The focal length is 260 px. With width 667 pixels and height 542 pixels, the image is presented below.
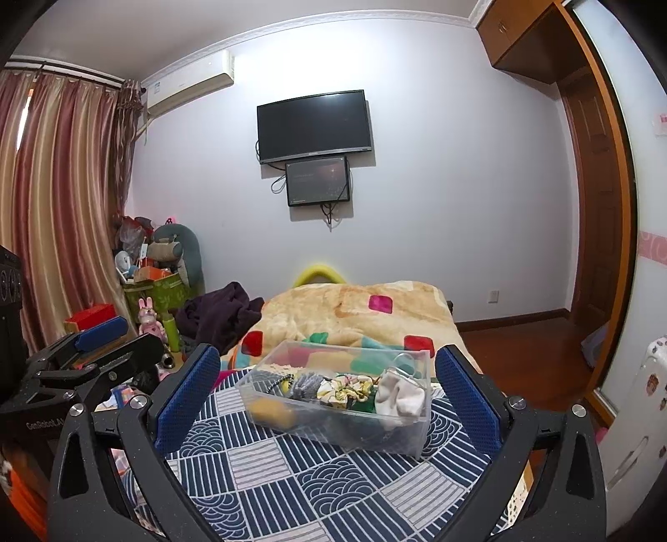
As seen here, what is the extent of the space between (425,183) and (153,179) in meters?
2.098

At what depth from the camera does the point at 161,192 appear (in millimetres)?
1710

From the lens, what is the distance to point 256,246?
172.2cm

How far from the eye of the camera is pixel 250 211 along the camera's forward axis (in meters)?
1.665

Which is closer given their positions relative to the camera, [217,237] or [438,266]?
[438,266]

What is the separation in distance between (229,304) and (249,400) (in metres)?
0.634

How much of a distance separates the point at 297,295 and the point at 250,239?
2.977ft

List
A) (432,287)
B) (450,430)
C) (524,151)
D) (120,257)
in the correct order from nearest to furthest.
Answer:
(450,430) → (432,287) → (524,151) → (120,257)

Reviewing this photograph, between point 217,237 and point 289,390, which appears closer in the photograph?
point 289,390

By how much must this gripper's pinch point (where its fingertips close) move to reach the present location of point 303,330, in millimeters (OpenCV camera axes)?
(-71, 132, 677)

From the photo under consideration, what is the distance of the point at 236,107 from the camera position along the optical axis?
4.879 feet

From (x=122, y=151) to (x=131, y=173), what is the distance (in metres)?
0.285

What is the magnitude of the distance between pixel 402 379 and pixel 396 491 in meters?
0.138

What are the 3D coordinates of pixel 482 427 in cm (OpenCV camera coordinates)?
(5.7, 5.5, 7.0)

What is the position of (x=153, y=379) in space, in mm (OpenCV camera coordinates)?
(-572, 340, 668)

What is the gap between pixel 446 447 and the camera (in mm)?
249

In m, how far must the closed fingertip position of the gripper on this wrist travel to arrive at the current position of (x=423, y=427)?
0.193

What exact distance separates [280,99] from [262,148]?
395 millimetres

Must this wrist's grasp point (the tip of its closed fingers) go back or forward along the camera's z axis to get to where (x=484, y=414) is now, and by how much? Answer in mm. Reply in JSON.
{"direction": "back", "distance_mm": 58}

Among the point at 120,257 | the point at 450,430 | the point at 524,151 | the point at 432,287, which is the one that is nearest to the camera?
the point at 450,430

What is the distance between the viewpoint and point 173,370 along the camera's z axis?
0.850 meters

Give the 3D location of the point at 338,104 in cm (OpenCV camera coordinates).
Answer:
(8.1, -108.4, 135.2)

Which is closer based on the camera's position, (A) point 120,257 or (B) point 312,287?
(B) point 312,287

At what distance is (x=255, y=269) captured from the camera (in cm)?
176.8

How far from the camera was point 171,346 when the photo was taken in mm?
1012

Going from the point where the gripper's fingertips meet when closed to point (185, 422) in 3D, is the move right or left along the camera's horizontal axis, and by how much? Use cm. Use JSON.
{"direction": "left", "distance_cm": 5.4}

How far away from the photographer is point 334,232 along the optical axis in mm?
1631
